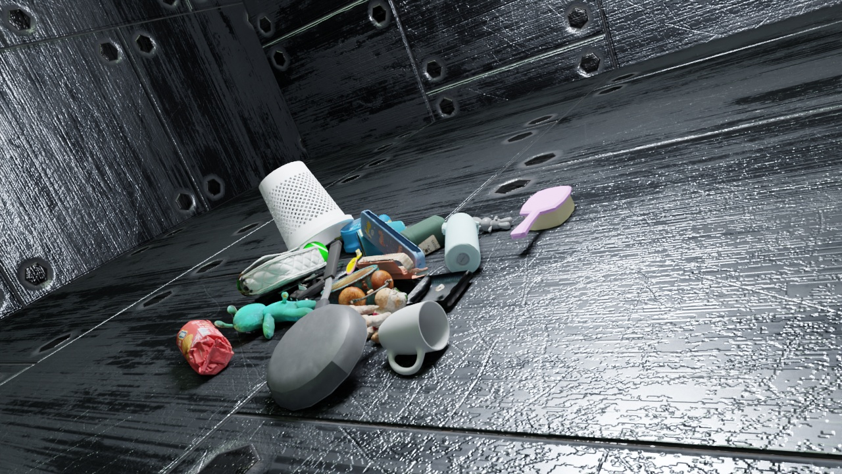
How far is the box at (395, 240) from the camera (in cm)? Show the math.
Opposite edges: (360, 220), (426, 269)
Actual span ≈ 16.7 cm
Span in pixels = √((426 − 360)² + (269 − 220)²) = 82 px
Focal length ≈ 600 px
Depth = focal length × actual span ÷ span in pixels = 600 × 16.7 ÷ 82 = 122.2 cm
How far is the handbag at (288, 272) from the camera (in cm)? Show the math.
Opposite edges: (237, 286), (326, 248)
Actual span ≈ 21.8 cm
Span in pixels = √((326 − 237)² + (286 − 248)²) = 97 px
Depth = focal length × actual span ÷ span in pixels = 600 × 21.8 ÷ 97 = 134.8 cm
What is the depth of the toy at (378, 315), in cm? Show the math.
Opposite edges: (365, 320), (406, 296)
Actual span ≈ 7.8 cm
Span in pixels = √((406 − 365)² + (320 − 296)²) = 48 px
Depth = focal length × actual span ÷ span in pixels = 600 × 7.8 ÷ 48 = 97.5 cm
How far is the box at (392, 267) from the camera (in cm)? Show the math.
Opposite edges: (356, 267), (427, 267)
Actual span ≈ 13.5 cm
Span in pixels = 427 − 356 = 71 px
Depth = focal length × actual span ÷ span in pixels = 600 × 13.5 ÷ 71 = 114.1 cm
